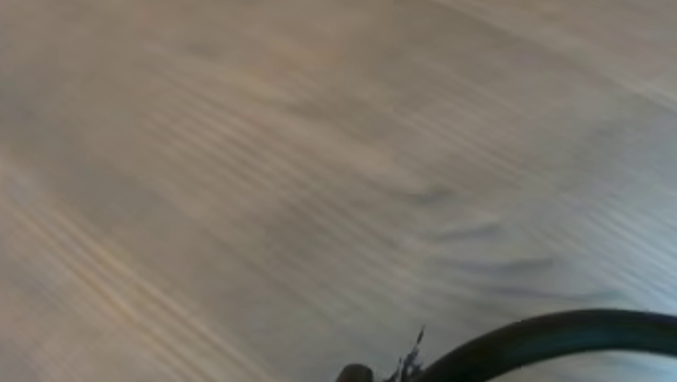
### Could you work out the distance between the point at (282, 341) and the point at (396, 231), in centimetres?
Around 7.9 centimetres.

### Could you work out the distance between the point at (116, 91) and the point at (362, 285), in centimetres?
Around 18.8 centimetres.

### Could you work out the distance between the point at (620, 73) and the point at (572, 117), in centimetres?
Around 3.2 centimetres.

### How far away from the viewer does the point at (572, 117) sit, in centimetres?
Around 31.0 centimetres.

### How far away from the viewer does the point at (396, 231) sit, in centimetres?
Around 32.5 centimetres.

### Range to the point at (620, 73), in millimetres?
Around 307 millimetres.

